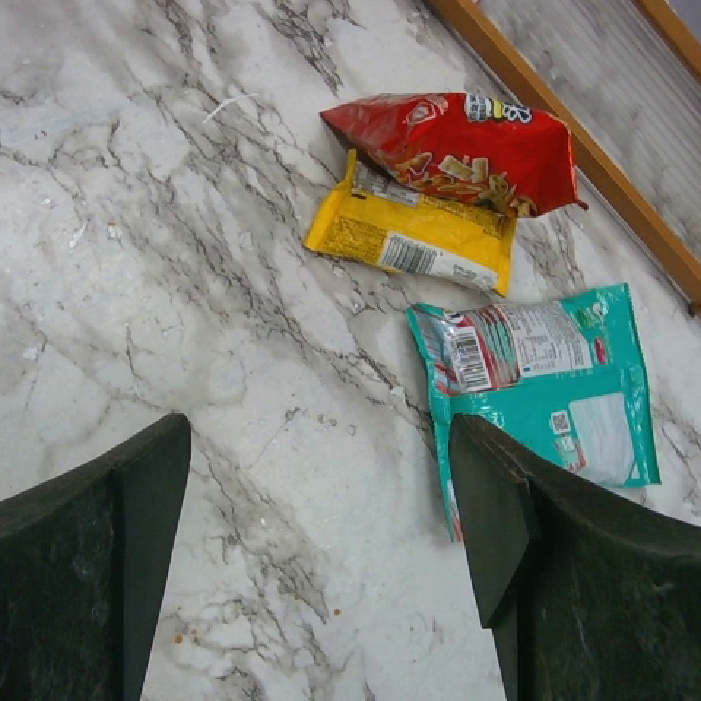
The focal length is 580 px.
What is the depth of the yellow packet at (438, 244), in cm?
35.0
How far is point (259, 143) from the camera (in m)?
0.333
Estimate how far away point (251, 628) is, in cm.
28.7
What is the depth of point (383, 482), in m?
0.325
